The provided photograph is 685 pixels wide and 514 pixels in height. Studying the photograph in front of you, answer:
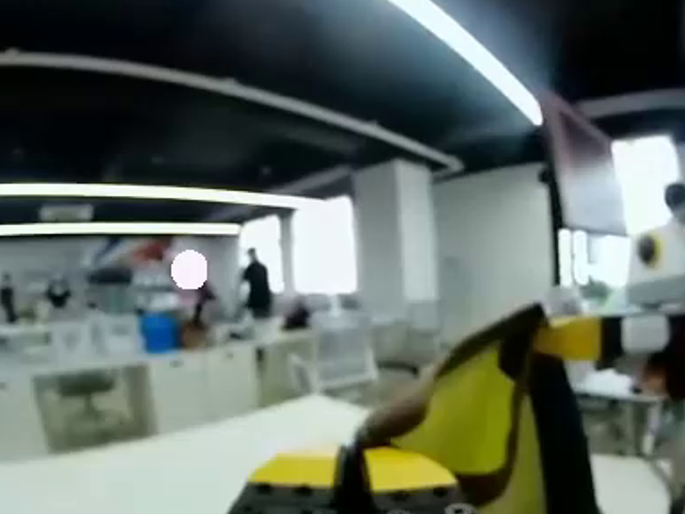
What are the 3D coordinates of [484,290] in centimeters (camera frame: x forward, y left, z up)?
(515.7, -202.6, -45.0)

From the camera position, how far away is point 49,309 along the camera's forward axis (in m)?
4.277

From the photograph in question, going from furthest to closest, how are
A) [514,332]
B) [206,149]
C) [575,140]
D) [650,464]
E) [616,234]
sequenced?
[206,149] → [616,234] → [575,140] → [650,464] → [514,332]

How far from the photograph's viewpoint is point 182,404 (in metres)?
2.173

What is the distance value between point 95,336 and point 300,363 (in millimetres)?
1379

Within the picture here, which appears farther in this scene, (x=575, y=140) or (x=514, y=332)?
(x=575, y=140)

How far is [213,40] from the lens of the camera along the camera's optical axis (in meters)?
2.454

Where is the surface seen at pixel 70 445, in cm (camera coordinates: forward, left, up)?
(205.5, 207.8, -136.7)

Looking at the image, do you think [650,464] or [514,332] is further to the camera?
[650,464]

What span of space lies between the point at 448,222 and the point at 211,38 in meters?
4.272

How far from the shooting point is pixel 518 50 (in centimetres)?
268.0

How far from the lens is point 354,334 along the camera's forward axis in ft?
8.625

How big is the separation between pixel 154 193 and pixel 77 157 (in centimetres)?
132.8

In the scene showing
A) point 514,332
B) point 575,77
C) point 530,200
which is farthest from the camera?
point 530,200

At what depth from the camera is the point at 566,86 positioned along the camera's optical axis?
10.250 feet

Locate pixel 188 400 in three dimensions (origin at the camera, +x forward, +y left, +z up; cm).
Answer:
(219.8, 101.0, -91.6)

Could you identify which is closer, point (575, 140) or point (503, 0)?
point (575, 140)

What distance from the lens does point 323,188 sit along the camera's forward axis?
6312 millimetres

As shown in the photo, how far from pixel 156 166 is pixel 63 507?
15.507ft

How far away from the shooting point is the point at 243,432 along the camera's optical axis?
992 mm

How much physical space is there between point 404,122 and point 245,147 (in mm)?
1954

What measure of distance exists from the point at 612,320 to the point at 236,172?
546.8cm

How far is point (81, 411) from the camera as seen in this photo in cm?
252.8
